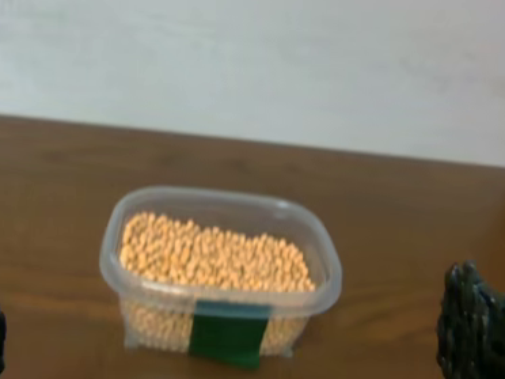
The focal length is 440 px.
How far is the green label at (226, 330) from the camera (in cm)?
28.7
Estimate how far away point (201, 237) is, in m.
0.334
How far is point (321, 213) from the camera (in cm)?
48.4
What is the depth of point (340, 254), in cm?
42.2
